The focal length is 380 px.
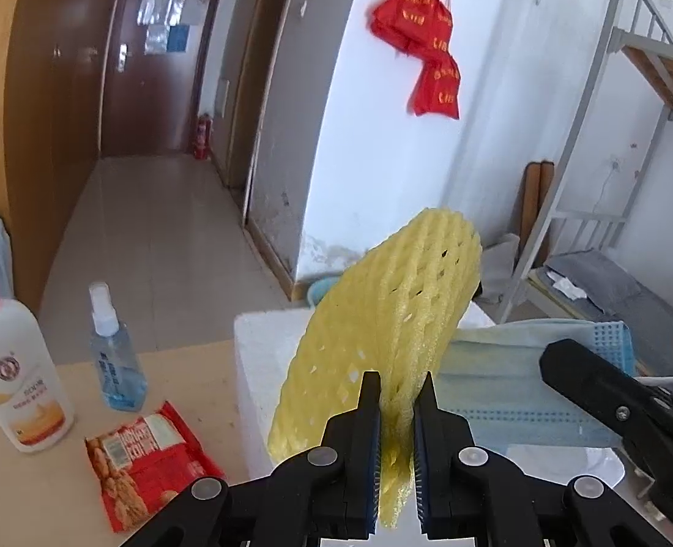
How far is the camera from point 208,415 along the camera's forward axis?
330 mm

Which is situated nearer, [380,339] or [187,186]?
[380,339]

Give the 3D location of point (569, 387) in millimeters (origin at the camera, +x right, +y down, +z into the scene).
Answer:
(79, 40, 108)

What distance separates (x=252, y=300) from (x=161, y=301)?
1.454ft

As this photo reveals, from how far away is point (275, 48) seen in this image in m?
1.828

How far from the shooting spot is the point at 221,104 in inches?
120.36

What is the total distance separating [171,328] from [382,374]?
62.35 inches

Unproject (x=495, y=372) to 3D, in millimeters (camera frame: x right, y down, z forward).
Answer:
(63, 40, 138)

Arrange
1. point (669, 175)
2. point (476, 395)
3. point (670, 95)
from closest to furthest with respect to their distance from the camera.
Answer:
1. point (476, 395)
2. point (670, 95)
3. point (669, 175)

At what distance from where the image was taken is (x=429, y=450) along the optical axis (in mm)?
78

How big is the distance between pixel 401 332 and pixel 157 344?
152.0cm

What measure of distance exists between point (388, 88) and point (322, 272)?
0.883 metres

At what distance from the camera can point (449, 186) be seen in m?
1.834

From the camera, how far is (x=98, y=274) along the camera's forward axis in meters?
1.688

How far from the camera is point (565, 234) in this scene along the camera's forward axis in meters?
1.869

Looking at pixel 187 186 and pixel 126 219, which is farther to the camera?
pixel 187 186

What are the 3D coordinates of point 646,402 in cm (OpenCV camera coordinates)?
(9.4, 4.0, 8.1)

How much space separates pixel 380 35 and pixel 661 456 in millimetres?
1489

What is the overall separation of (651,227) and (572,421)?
7.178 ft

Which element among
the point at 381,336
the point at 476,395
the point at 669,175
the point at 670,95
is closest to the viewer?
the point at 381,336

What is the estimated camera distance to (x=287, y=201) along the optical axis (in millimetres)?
1740

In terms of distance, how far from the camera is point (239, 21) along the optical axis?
2.630 meters
